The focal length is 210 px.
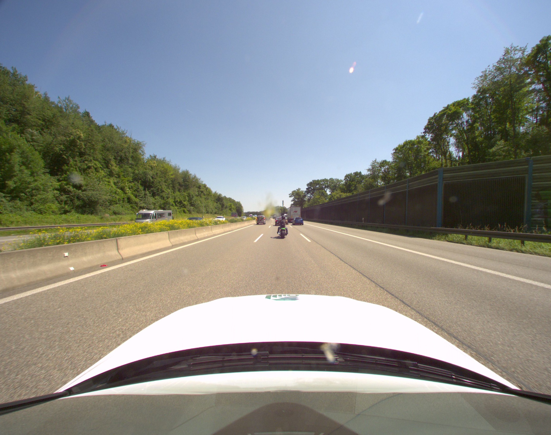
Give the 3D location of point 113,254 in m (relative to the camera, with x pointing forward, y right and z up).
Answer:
(7.36, -5.92, -1.36)

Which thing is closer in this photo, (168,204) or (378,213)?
(378,213)

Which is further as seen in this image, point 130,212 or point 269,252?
point 130,212

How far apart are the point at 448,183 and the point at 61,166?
55.7 m

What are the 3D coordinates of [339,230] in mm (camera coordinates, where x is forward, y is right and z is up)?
(22702, 6659, -1518)

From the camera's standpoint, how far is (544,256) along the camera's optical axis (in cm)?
724

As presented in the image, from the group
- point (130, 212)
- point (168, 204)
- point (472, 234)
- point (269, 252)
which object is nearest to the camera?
point (269, 252)

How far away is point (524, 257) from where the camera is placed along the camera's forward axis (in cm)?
719

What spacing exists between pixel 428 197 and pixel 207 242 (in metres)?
16.7

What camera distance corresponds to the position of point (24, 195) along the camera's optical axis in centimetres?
2689

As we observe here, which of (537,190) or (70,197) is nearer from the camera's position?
(537,190)

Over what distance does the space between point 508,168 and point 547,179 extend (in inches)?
64.7

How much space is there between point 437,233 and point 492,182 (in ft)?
14.0

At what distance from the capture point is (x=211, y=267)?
6306 millimetres

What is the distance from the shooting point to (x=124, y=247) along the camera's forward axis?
26.1 ft

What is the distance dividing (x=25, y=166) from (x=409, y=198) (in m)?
47.3

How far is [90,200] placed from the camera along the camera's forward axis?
3448cm

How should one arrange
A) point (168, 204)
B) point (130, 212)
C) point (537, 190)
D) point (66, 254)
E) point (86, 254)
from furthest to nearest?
point (168, 204)
point (130, 212)
point (537, 190)
point (86, 254)
point (66, 254)

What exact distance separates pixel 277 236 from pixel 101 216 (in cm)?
3532

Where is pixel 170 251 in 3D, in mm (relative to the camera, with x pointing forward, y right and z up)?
(9671, -5099, -1613)

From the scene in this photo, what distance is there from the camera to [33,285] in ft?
15.6

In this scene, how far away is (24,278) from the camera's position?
475cm

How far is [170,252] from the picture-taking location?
913cm
